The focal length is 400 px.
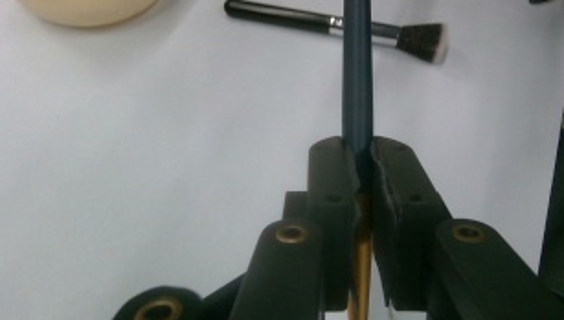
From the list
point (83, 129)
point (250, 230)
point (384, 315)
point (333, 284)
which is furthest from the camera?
point (83, 129)

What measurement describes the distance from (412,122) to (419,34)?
0.204 ft

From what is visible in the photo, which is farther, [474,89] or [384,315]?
[474,89]

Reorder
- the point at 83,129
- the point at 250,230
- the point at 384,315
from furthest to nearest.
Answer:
1. the point at 83,129
2. the point at 250,230
3. the point at 384,315

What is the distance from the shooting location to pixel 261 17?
0.268 m

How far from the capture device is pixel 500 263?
5.9 centimetres

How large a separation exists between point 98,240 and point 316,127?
0.127 metres

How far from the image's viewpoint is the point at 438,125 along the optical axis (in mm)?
233

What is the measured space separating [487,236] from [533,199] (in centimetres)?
17.9

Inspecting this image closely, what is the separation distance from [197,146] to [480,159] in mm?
162

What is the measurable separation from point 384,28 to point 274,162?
0.388 feet

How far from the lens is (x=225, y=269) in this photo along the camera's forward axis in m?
0.197

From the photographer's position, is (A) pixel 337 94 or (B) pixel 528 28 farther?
(B) pixel 528 28

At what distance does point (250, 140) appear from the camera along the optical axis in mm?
229

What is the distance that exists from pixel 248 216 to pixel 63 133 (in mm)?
116

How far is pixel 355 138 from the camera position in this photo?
0.282ft

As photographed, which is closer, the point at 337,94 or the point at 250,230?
the point at 250,230

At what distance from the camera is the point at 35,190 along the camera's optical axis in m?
0.218

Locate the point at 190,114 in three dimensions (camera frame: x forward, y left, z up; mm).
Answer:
(239, 53, 26)

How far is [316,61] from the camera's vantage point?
10.10 inches

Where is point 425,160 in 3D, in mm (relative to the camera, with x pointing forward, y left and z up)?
(222, -82, -1)

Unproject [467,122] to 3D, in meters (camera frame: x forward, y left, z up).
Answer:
(0.233, -0.113, 0.023)

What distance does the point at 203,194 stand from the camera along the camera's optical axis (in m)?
0.215
